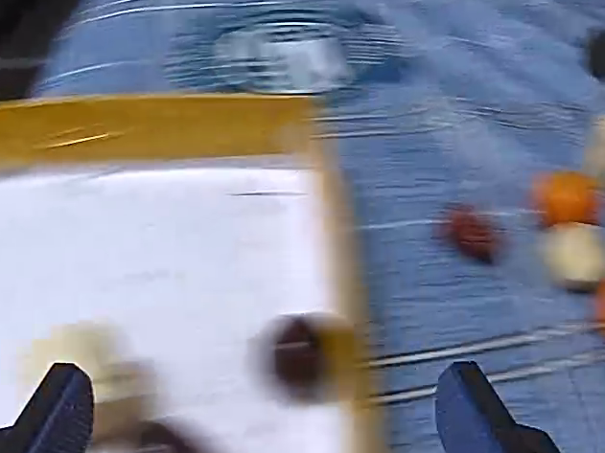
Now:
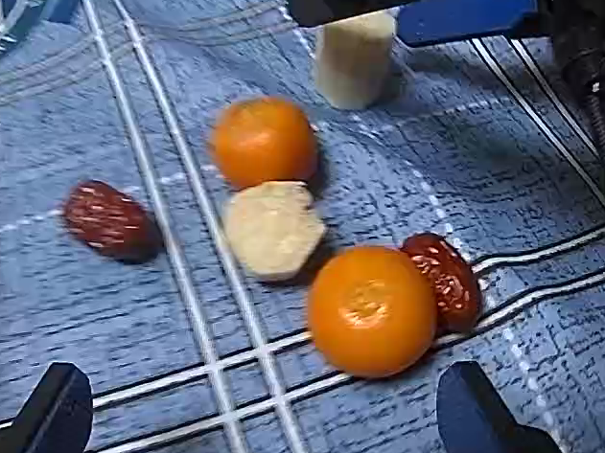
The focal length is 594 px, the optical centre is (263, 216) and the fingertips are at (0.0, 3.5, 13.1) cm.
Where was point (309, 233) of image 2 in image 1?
[604, 258]
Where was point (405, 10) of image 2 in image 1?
out of view
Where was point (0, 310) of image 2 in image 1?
[386, 280]
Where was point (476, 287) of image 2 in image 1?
out of view
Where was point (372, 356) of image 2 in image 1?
out of view
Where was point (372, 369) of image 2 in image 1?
out of view
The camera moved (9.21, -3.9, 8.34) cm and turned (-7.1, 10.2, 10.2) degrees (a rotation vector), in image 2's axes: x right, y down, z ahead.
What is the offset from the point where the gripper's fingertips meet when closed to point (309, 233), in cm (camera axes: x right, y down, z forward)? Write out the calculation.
Same point in image 1: (604, 258)
Lens distortion: too large to triangulate
Depth by eye ~ 16.9 cm
Right of the camera = (x - centre x) * depth / focal length = (309 - 263) * 16.9 / 594 = 1.3 cm
Down from the camera = (y - centre y) * depth / focal length = (233 - 216) * 16.9 / 594 = 0.5 cm
Offset = (right, down, depth) - fingertips = (1.3, 0.5, 16.9) - (0.0, 3.5, 13.1) = (1.3, -3.0, 3.8) cm
Between the fingers? no
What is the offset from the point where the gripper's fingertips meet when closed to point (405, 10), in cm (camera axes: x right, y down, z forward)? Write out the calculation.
Same point in image 1: out of view, so can't triangulate
Depth by eye ~ 21.2 cm
Right of the camera ~ 5.4 cm
Down from the camera ~ -7.9 cm
Offset = (right, down, depth) - fingertips = (5.4, -7.9, 21.2) - (0.0, 3.5, 13.1) = (5.4, -11.4, 8.1) cm
Between the fingers? no
